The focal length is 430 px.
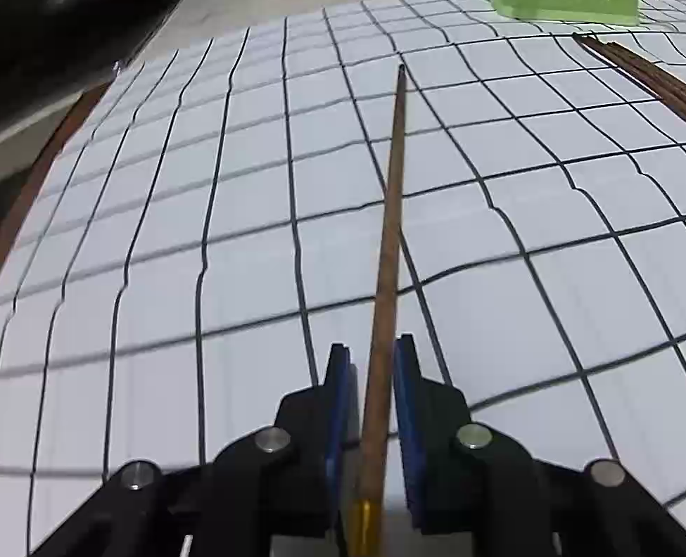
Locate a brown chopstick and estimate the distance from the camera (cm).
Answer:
(387,257), 15.3 cm

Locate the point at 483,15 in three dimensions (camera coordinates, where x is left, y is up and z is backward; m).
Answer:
(-0.118, 0.225, -0.309)

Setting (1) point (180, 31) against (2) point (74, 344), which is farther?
(1) point (180, 31)

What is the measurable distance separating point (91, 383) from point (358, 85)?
21.6 cm

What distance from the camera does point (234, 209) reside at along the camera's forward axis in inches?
7.47

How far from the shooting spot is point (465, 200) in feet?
0.547

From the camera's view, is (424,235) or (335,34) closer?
(424,235)

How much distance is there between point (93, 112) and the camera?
0.328 meters

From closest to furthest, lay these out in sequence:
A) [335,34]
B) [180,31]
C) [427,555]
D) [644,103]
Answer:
[427,555] → [644,103] → [335,34] → [180,31]

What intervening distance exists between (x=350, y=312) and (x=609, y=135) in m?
0.160

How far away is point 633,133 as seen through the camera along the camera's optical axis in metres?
0.178

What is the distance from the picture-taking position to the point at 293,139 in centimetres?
21.9

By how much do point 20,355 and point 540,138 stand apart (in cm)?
26.6

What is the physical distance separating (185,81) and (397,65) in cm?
17.4

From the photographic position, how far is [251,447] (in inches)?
2.96

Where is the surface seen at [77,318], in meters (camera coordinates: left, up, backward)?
(0.117, -0.019, -0.164)

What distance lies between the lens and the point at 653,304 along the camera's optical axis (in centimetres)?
12.1

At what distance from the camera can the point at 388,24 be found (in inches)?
12.37
